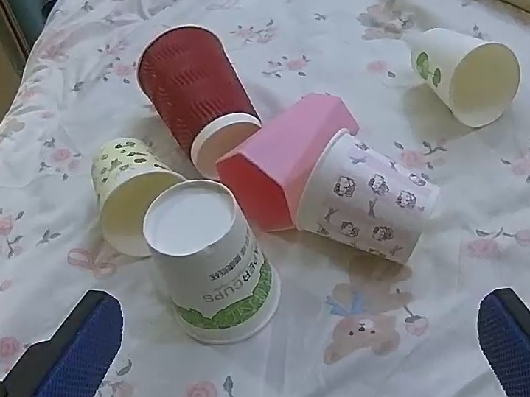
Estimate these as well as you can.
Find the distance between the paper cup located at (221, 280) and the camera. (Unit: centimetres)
22.8 centimetres

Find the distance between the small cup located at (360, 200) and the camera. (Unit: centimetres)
25.6 centimetres

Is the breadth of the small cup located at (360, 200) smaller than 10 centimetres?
yes

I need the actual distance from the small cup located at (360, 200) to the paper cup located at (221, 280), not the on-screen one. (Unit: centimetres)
8.9 centimetres

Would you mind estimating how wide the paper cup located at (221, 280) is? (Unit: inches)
2.1 inches

